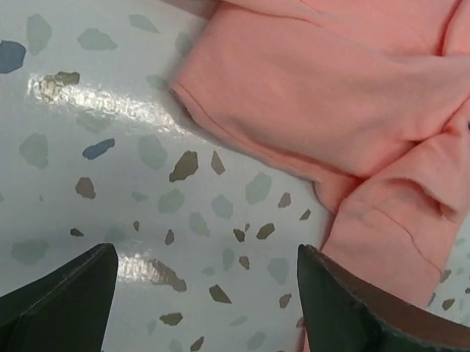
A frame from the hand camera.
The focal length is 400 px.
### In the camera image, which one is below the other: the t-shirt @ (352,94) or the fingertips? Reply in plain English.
In the camera image, the fingertips are below the t-shirt @ (352,94).

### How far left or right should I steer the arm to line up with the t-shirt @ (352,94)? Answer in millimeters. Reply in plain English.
The horizontal offset in the image from the tool tip to the t-shirt @ (352,94) is 75 mm right.

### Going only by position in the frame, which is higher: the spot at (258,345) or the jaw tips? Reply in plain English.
In the frame, the jaw tips appear higher than the spot at (258,345).

